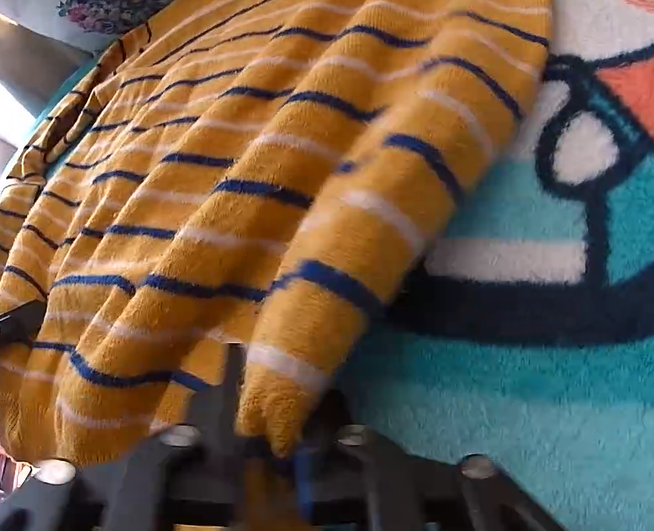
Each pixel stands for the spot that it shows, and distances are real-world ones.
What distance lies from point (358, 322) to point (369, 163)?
44 mm

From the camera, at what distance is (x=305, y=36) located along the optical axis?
0.619ft

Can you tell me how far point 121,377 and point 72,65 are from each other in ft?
2.405

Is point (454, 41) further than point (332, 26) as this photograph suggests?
No

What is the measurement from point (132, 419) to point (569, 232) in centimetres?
16.2

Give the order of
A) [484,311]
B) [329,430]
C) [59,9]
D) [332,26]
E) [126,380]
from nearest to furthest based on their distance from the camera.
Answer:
1. [329,430]
2. [484,311]
3. [126,380]
4. [332,26]
5. [59,9]

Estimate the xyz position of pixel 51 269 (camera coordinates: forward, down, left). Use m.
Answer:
(0.231, 0.004, 0.185)

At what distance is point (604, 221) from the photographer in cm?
10.1

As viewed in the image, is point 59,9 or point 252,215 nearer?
point 252,215

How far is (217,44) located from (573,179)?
247 millimetres

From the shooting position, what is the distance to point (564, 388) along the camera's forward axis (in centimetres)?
9.1

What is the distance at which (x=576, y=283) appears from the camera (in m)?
0.099

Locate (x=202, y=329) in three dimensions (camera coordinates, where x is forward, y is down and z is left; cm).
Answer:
(14.1, 2.3, 4.4)

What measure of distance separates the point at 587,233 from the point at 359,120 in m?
0.092

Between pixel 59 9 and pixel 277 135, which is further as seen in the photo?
pixel 59 9

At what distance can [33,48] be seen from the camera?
52.0 centimetres

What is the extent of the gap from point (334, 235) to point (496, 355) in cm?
5.5

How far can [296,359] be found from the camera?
0.091 metres

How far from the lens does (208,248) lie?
13.7cm

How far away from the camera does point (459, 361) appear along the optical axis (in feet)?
0.354

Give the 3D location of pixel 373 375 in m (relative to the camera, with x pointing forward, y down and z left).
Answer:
(0.118, 0.032, -0.014)

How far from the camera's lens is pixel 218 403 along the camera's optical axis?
0.303 ft

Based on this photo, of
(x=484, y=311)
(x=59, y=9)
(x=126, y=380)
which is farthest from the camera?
(x=59, y=9)
